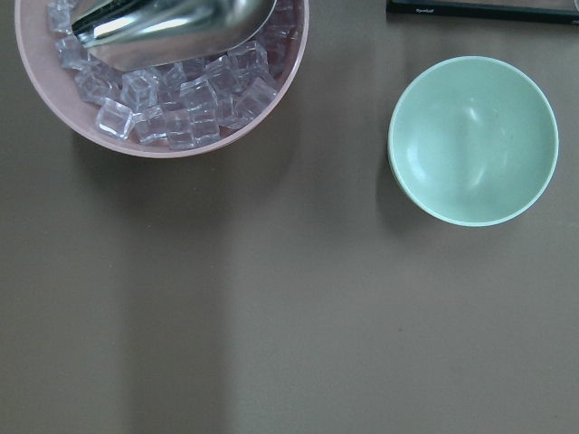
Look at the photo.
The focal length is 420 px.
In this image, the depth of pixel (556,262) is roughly 38.3 cm.
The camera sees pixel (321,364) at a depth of 37.4 cm.
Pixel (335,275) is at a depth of 37.7 cm.
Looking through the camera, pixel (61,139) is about 37.2 cm away.
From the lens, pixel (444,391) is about 37.7 cm away.
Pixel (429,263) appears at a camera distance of 38.0 cm.
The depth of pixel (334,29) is 38.2 cm.
